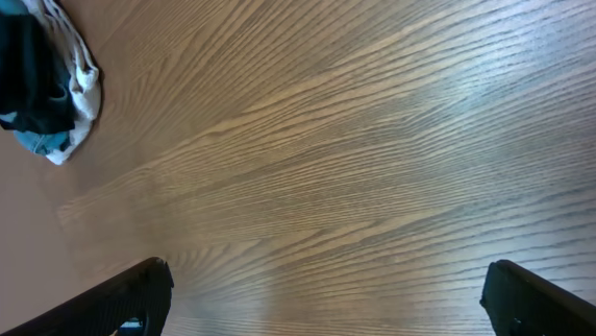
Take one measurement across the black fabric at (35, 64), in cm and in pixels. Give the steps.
Actual span: about 18.8 cm
Edge pixels: (35, 20), (35, 132)
Span in pixels = 132 - 20 = 112 px
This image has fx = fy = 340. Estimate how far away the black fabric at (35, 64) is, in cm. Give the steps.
Distance from the camera = focal length * actual span / span in pixels = 340 * 18.8 / 112 = 57.1 cm
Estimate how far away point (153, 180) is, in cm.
56.9
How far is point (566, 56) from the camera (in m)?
0.24
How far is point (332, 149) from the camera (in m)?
0.36
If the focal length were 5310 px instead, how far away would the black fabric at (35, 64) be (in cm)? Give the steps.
Distance from the camera = focal length * actual span / span in pixels = 5310 * 18.8 / 112 = 891.3 cm
